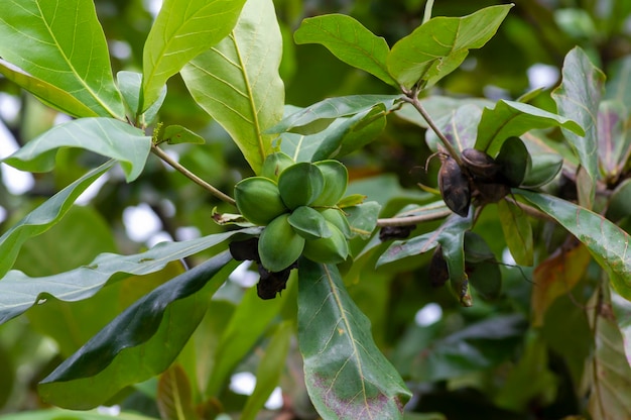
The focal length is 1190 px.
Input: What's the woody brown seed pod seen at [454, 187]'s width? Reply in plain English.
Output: Something like 0.021 meters.
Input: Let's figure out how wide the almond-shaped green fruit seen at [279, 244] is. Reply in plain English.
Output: 0.032 meters
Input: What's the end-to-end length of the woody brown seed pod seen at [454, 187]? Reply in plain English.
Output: 0.046 meters, roughly.
